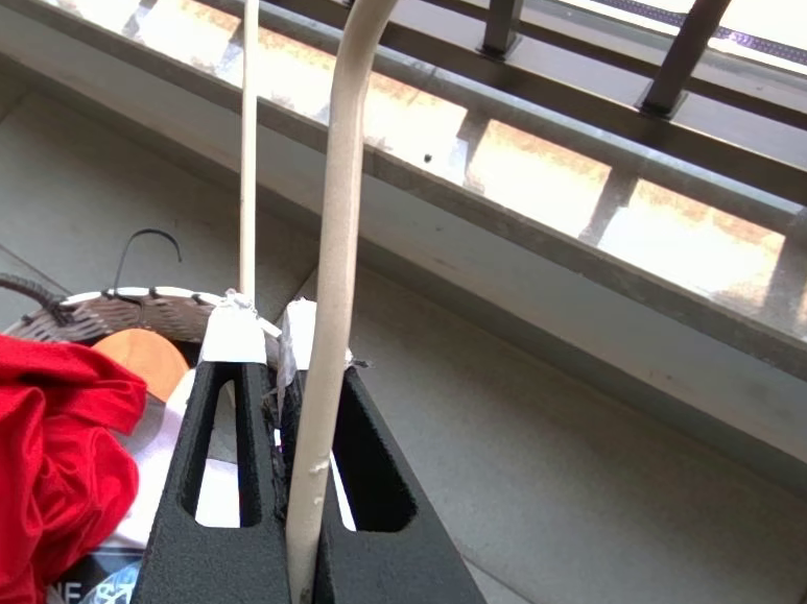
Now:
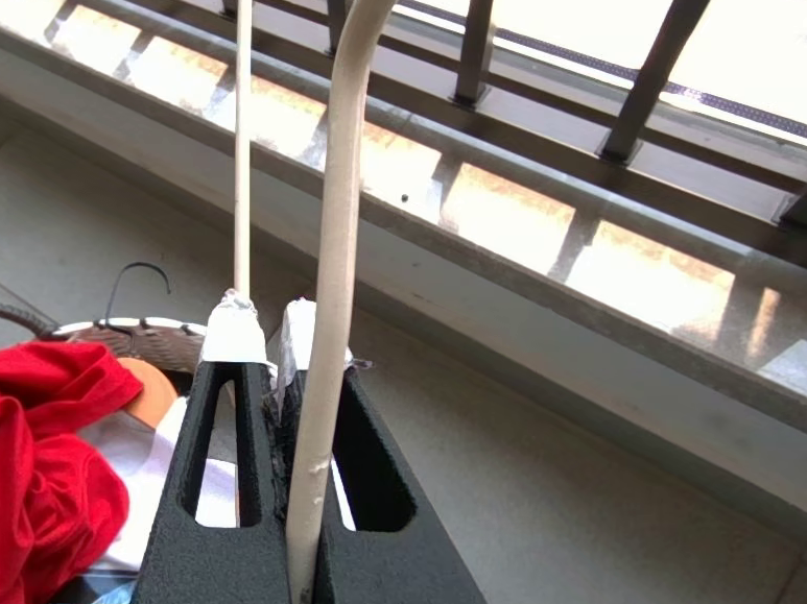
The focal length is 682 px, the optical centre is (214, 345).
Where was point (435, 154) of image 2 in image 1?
[461, 111]
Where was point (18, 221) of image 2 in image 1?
[28, 188]
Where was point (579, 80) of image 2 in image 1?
[619, 27]
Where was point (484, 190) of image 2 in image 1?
[513, 148]
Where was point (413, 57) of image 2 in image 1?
[439, 6]
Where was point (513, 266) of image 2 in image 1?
[542, 229]
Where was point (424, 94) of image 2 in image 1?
[450, 46]
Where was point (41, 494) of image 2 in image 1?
[49, 479]
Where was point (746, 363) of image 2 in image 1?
[795, 331]
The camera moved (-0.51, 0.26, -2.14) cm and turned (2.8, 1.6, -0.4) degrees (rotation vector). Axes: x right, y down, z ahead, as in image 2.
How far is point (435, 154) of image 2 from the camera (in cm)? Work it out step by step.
Match in image 1: (461, 111)
Lens distortion: small
With the camera's turn undone = (461, 111) rotated by (-2.8, -1.6, 0.4) degrees = (438, 151)
Parallax in x = 438 - 435 = 3 px, too small to triangulate
Depth by eye ~ 62.0 cm
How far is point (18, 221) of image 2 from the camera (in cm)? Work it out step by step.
Match in image 1: (28, 188)
Lens distortion: small
With the camera's turn undone = (28, 188) rotated by (-2.8, -1.6, 0.4) degrees = (10, 220)
Parallax in x = 10 - 18 = -8 px, too small to triangulate
Depth by eye ~ 107.3 cm
